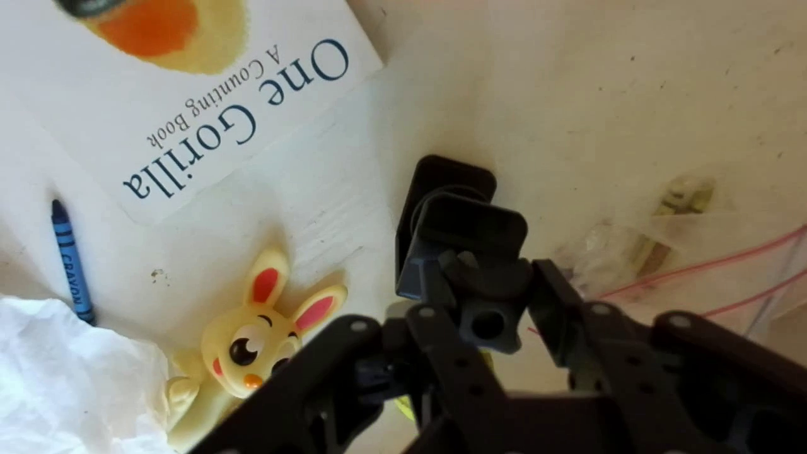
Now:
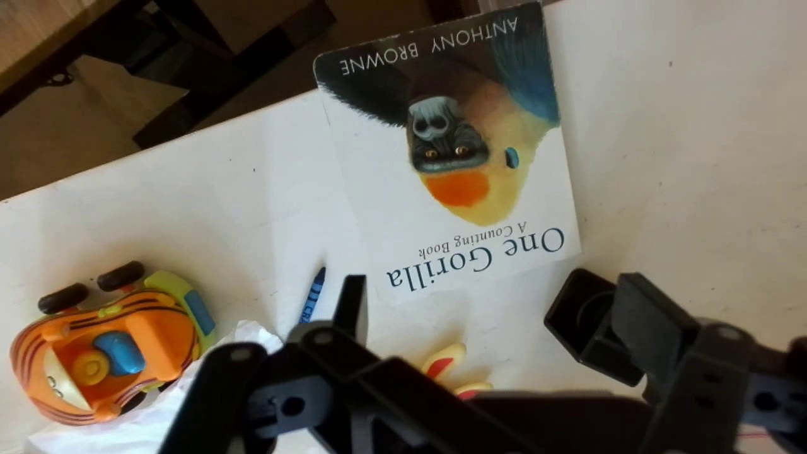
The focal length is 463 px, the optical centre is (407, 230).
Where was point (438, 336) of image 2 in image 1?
[254, 244]
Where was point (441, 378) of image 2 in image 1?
[276, 298]
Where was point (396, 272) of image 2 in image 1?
[135, 179]
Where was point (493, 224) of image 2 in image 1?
[230, 65]
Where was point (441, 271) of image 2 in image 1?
[194, 158]
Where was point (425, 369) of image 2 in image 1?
[248, 294]
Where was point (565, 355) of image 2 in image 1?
hidden
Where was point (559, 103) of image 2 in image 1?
out of view
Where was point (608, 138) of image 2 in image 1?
out of view
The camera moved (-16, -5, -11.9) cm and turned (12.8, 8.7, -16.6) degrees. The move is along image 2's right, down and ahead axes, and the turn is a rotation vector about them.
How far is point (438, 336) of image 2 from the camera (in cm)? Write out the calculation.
Match in image 1: (254, 244)
Lens distortion: small
With the camera's turn undone = (254, 244) rotated by (-12.8, -8.7, 16.6) degrees = (154, 293)
Parallax in x = 154 - 438 = -284 px
Pixels from centre = 154 - 407 = -253 px
Depth = (focal length × move right - pixels from centre × move ahead) / parallax = (463 × (-16) - (-253) × (-11.9)) / (-284) = (-7408 - 3010.7) / (-284) = -10418.7 / (-284) = 36.7 cm
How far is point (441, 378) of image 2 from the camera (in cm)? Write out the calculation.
Match in image 1: (276, 298)
Lens distortion: small
With the camera's turn undone = (276, 298) rotated by (-12.8, -8.7, 16.6) degrees = (155, 358)
Parallax in x = 155 - 441 = -286 px
Pixels from centre = 155 - 407 = -252 px
Depth = (focal length × move right - pixels from centre × move ahead) / parallax = (463 × (-16) - (-252) × (-11.9)) / (-286) = (-7408 - 2998.8) / (-286) = -10406.8 / (-286) = 36.4 cm
